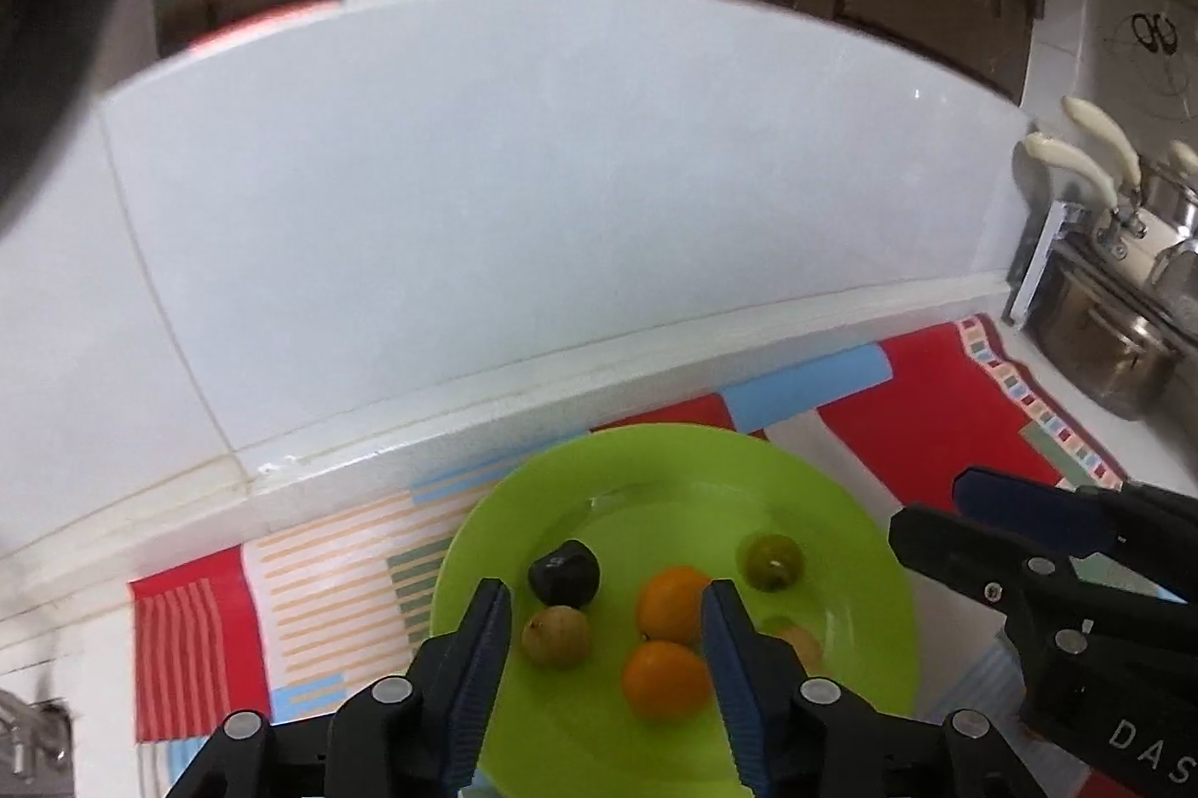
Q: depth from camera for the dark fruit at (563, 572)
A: 0.215 meters
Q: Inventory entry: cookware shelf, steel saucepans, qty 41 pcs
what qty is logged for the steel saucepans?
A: 41 pcs
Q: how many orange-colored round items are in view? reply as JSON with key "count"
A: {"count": 2}
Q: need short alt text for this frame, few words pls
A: Gripper over fruit-like items on a green plate
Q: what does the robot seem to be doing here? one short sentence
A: It seems to be picking up or placing small round items on a plate.
